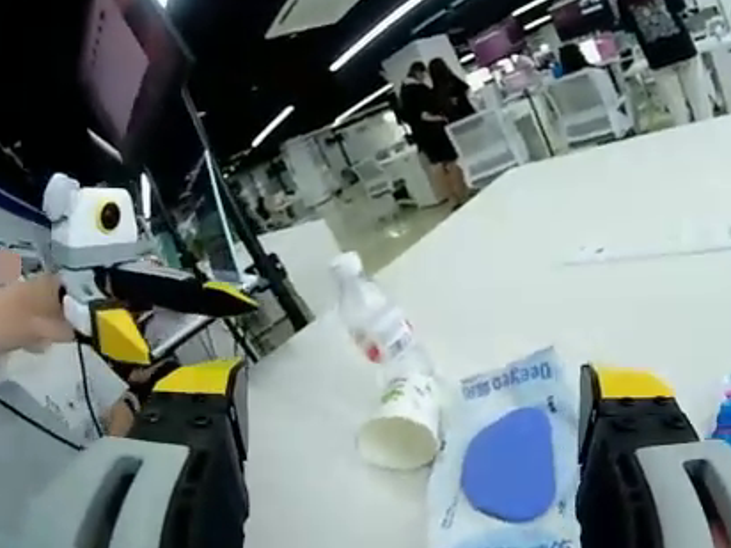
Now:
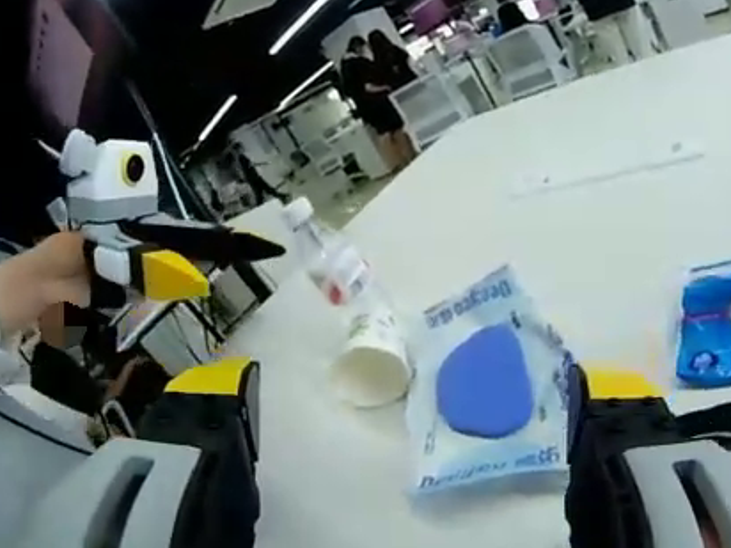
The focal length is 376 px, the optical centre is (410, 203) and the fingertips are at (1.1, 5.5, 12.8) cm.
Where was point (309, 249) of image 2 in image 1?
[352, 304]
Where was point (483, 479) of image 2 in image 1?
out of view
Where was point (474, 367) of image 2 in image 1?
[504, 448]
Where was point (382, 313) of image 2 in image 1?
[419, 379]
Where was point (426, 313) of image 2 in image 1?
[464, 382]
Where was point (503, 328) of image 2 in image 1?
[537, 412]
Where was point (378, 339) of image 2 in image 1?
[412, 408]
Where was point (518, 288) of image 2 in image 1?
[559, 371]
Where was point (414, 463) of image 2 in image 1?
[430, 535]
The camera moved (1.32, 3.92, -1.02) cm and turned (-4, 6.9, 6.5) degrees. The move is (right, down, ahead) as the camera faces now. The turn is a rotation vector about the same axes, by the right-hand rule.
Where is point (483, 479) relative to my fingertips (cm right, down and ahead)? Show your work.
In image 1: out of view, so can't triangulate
Depth by eye ~ 19.2 cm
Right of the camera ~ 4.7 cm
Down from the camera ~ 17.9 cm
From the fingertips = (right, down, depth) - fingertips = (4.7, 17.9, 19.2) - (1.1, 5.5, 12.8) = (3.6, 12.4, 6.4) cm
Is that point where the fingertips would close? no
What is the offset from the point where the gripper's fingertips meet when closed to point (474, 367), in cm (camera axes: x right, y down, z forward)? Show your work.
In image 1: (504, 448)
Lens distortion: too large to triangulate
Depth by eye ~ 27.7 cm
Right of the camera ~ 5.1 cm
Down from the camera ~ 13.1 cm
From the fingertips = (right, down, depth) - fingertips = (5.1, 13.1, 27.7) - (1.1, 5.5, 12.8) = (4.0, 7.6, 14.9) cm
Is that point where the fingertips would close? no
